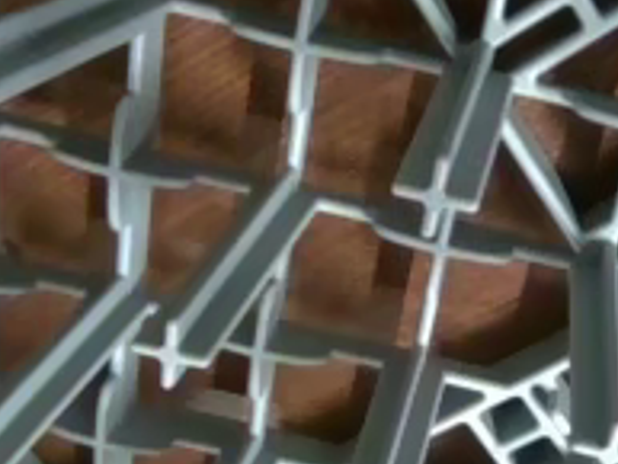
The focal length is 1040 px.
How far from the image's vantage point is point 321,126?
0.254m

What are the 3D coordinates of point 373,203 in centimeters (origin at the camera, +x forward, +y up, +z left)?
(24.9, 0.7, -1.6)

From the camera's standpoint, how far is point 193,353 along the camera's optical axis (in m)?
0.202

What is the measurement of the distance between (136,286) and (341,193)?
5.9cm

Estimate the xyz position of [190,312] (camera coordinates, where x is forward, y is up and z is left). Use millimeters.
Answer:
(208, -16, 22)

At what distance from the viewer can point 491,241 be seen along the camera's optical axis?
9.32 inches

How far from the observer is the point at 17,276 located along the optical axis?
10.57 inches

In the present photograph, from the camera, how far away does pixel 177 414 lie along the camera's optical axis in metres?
0.287

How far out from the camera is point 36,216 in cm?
28.2

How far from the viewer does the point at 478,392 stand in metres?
0.253

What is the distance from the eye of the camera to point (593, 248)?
22.8 centimetres

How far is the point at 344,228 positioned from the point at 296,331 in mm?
28

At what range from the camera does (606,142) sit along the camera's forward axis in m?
0.232

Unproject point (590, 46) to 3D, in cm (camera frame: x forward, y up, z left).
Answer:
(22.6, 4.1, -6.2)
